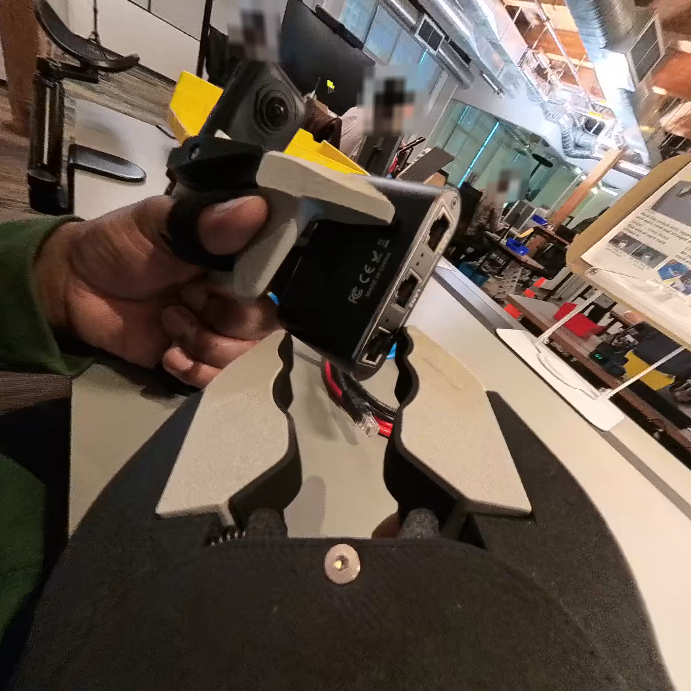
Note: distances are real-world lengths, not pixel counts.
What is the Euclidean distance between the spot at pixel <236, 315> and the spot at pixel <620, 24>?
The distance is about 4.8 m.

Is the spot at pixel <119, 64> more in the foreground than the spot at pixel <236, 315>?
Nope

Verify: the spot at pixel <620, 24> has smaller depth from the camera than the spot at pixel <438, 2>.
Yep

